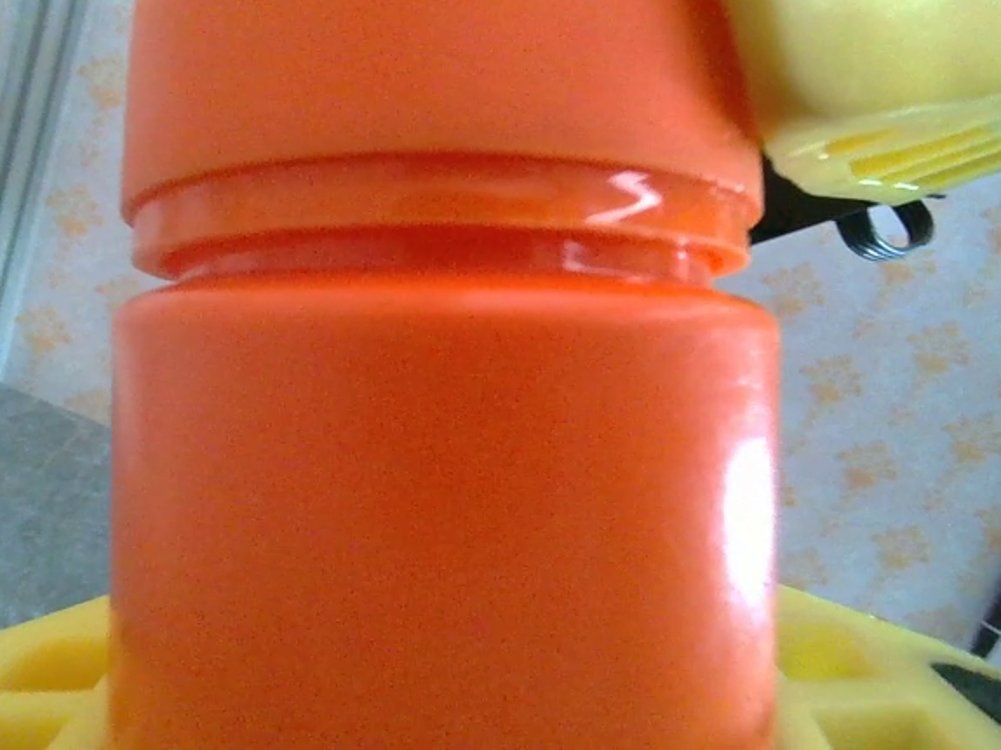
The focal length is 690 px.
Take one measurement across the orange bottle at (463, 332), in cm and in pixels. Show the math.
Physical span ≈ 5.5 cm
Edge pixels: (115, 332), (775, 332)
Span in pixels = 775 - 115 = 660 px
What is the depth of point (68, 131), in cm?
62.0
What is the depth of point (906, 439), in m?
0.628
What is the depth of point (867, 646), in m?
0.066
